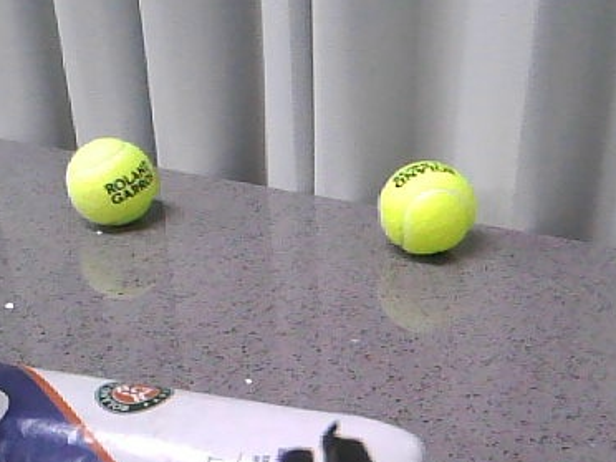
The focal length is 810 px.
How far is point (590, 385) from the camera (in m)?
0.452
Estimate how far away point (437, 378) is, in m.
0.461
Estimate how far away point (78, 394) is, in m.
0.316
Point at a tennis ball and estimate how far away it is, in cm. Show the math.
Pixel: (426, 202)
Opposite edges: (393, 174), (460, 241)
Size in pixels = √((460 − 393)² + (241 − 174)²) = 95 px
Physical size ≈ 6.7 cm
Depth = focal length × physical size / size in pixels = 810 × 6.7 / 95 = 57.1 cm
